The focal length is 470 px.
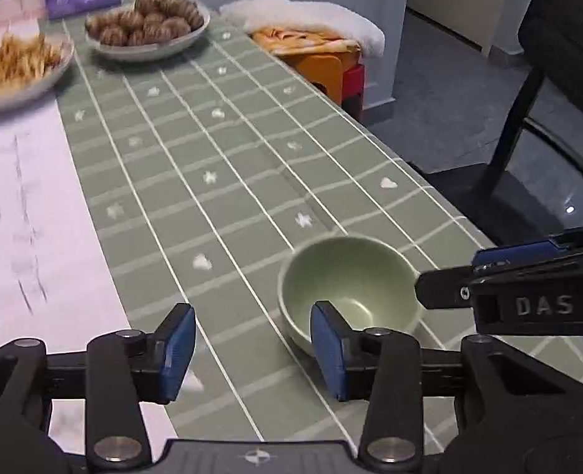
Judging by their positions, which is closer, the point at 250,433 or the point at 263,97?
the point at 250,433

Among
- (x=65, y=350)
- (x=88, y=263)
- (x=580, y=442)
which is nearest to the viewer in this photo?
(x=580, y=442)

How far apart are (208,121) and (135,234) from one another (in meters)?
0.182

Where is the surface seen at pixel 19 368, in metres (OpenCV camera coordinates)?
(-0.053, 0.027, 0.079)

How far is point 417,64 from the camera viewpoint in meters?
2.135

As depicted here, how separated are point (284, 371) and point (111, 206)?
0.231m

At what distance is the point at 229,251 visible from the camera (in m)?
0.396

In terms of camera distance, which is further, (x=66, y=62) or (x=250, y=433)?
(x=66, y=62)

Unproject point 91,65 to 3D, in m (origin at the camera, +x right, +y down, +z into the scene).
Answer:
(-0.295, -0.253, 0.610)

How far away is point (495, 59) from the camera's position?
2.241 meters

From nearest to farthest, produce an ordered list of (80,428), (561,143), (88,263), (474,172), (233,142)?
(80,428), (88,263), (233,142), (561,143), (474,172)

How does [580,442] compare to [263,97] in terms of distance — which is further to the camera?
[263,97]

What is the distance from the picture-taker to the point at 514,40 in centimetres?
220.6

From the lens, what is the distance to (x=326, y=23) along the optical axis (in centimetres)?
99.2

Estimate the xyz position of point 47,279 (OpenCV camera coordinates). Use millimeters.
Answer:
(-209, 40, 361)

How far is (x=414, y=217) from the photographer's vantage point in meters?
0.426

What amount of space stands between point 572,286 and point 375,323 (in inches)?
9.50

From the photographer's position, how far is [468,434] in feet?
0.210

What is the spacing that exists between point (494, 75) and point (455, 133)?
66.9 centimetres

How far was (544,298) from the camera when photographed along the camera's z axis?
0.414 ft

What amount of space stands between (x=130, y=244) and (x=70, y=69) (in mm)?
380

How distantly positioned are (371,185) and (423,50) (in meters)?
2.125

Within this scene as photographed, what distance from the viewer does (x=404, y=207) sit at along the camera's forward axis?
0.435m
